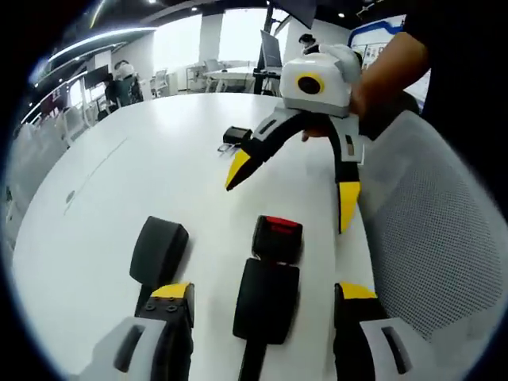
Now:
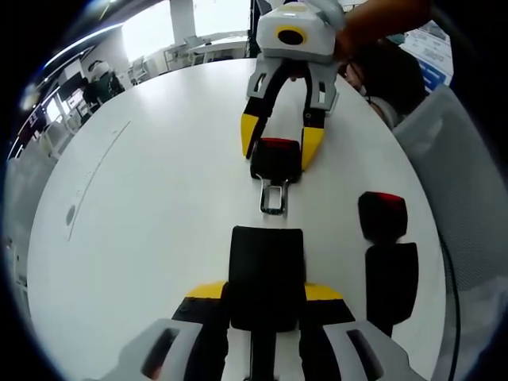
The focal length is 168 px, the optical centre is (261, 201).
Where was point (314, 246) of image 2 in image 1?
[208, 252]
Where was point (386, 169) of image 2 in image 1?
[316, 201]
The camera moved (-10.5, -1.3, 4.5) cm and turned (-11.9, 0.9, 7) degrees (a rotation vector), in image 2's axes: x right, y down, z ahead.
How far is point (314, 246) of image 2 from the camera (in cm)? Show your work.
Same point in image 1: (208, 252)
Lens distortion: small
With the camera's turn undone = (208, 252) rotated by (11.9, -0.9, -7) degrees = (212, 222)
Disparity in x = 212 − 314 = -102 px
Pixels from centre = 212 − 261 = -49 px
Depth = (focal length × move right − pixels from centre × move ahead) / disparity = (168 × (-10.5) − (-49) × 4.5) / (-102) = (-1764 − (-220.5)) / (-102) = -1543.5 / (-102) = 15.1 cm
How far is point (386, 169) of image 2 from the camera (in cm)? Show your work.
Same point in image 1: (316, 201)
Lens distortion: too large to triangulate
Depth ≈ 19.0 cm
